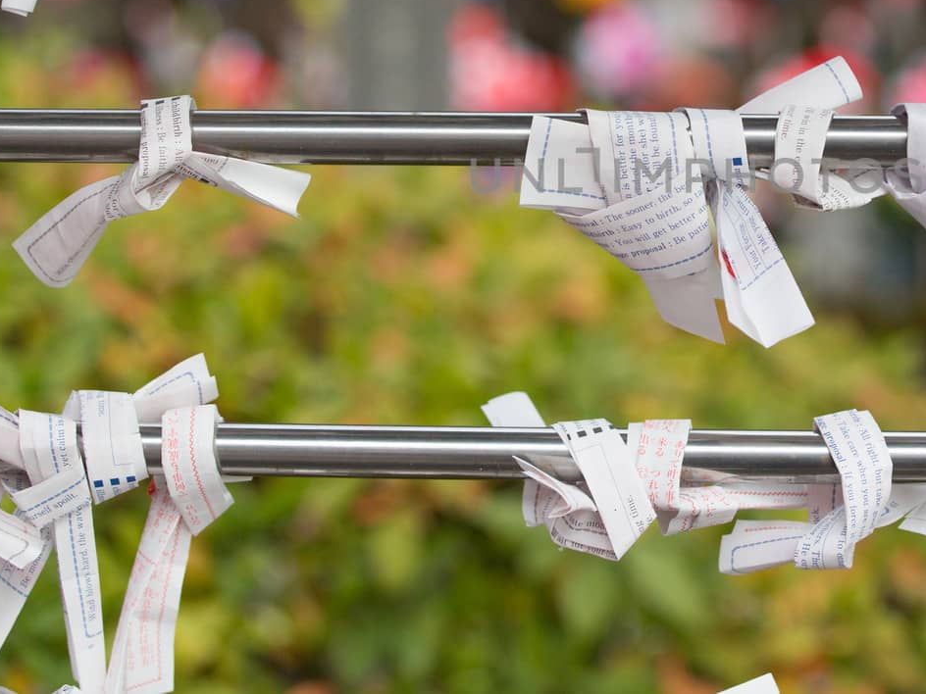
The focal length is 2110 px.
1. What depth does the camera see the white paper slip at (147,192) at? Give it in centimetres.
approx. 76.3 cm
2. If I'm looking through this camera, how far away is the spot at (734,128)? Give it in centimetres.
approx. 75.4 cm
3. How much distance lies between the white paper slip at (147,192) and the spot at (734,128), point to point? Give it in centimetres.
approx. 21.4 cm
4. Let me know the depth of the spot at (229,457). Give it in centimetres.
approx. 78.0 cm
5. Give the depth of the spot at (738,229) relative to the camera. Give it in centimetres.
approx. 75.8 cm
